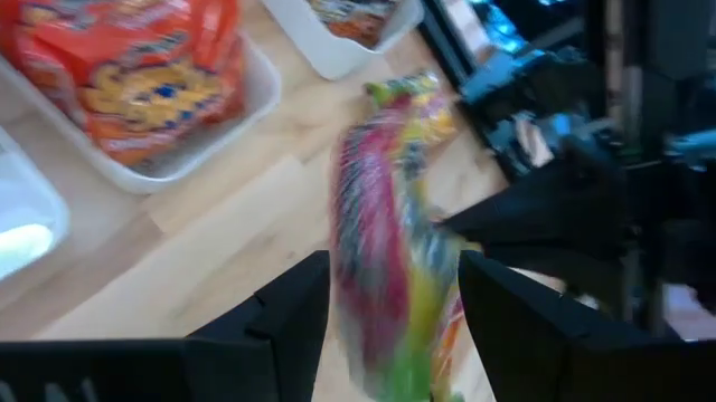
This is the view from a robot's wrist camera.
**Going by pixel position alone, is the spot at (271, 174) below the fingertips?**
no

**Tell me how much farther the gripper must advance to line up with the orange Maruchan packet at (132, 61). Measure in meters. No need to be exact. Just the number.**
0.12

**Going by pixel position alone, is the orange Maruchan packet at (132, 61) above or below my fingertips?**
above

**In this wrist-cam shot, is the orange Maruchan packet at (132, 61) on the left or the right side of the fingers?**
left

